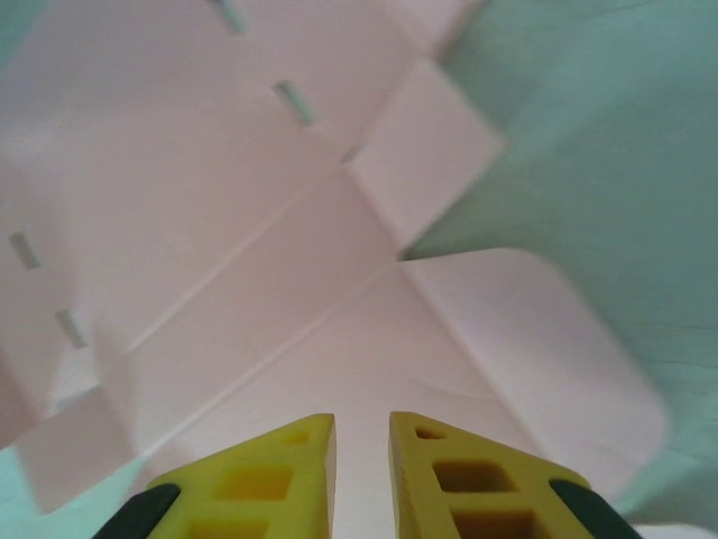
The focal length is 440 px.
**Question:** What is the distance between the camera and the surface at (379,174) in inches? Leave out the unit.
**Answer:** 5.9

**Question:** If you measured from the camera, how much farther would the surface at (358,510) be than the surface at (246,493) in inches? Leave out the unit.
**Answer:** 3.5

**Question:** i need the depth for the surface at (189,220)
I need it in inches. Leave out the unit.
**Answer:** 7.0

